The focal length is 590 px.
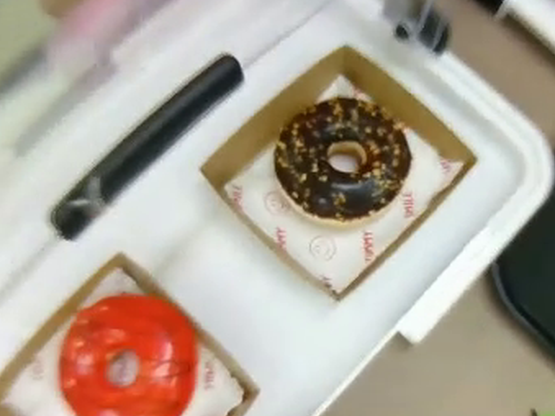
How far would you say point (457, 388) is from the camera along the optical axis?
37.8cm

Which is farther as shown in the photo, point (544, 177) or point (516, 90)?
point (516, 90)

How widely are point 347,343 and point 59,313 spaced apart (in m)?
0.195

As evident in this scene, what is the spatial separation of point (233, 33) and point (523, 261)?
0.274m

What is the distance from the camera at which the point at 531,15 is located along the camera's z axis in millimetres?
443

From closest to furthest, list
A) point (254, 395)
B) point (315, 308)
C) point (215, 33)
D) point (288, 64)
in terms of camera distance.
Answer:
point (215, 33), point (254, 395), point (315, 308), point (288, 64)

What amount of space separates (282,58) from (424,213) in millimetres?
159

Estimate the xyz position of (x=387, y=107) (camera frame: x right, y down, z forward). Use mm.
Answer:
(79, -75, 426)

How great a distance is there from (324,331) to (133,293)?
0.422ft

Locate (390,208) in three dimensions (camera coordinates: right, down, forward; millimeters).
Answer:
(77, 0, 401)

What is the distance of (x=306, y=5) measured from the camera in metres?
0.258

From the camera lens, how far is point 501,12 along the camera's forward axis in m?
0.462

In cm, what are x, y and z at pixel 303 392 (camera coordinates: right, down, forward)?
(1.6, 12.1, 37.6)

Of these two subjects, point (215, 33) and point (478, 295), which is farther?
point (478, 295)

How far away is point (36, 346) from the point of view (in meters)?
0.375

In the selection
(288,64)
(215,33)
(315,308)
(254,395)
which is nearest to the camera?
(215,33)

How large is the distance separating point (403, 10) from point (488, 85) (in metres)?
0.097

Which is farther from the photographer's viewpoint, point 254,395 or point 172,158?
point 172,158

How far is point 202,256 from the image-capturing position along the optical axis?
0.407 metres

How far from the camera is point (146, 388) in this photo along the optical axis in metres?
0.346

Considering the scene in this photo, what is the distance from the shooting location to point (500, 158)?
41.9 centimetres

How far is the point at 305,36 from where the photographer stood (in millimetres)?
445

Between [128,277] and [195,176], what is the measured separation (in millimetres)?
87
